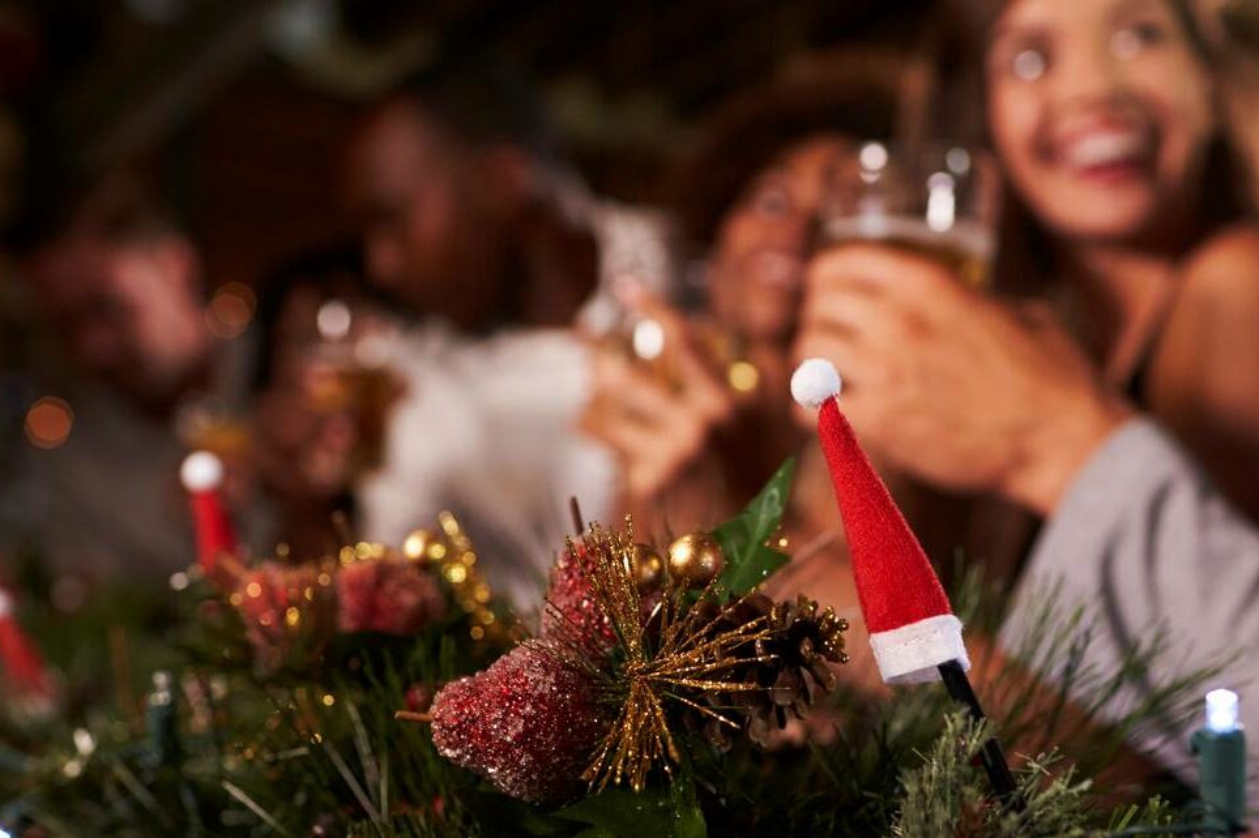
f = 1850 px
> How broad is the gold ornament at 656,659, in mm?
I'd say 72 millimeters.
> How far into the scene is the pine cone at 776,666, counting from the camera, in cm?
Close to 51.0 centimeters.
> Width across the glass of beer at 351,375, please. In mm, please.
I'd estimate 67 millimeters.
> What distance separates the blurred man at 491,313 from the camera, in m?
Somewhere near 1.764 meters.
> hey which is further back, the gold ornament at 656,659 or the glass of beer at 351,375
The farther one is the glass of beer.
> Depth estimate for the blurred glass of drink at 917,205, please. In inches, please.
It's 34.0 inches away.
